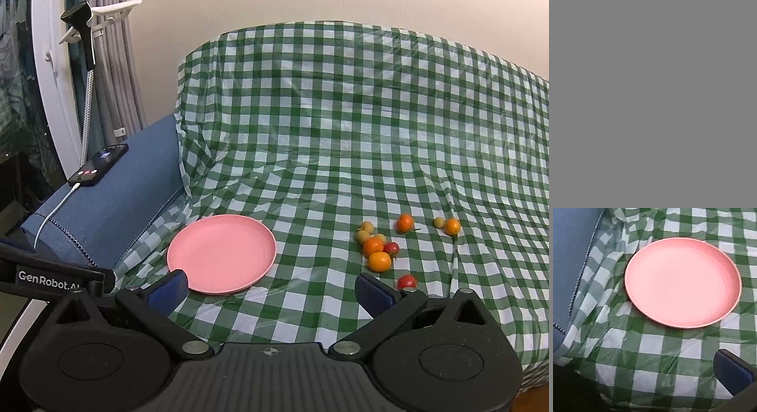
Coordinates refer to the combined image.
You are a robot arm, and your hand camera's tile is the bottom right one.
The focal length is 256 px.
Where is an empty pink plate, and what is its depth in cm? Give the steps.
Position in the image: (682, 282)
Endpoints: (624, 280), (741, 286)
Apparent size = √((741 - 624)² + (286 - 280)²) = 117 px
Physical size ≈ 19.8 cm
Distance from the camera = focal length × physical size / apparent size = 256 × 19.8 / 117 = 43.3 cm
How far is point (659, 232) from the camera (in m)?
0.53
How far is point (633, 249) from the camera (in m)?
0.48
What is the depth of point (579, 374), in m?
0.36
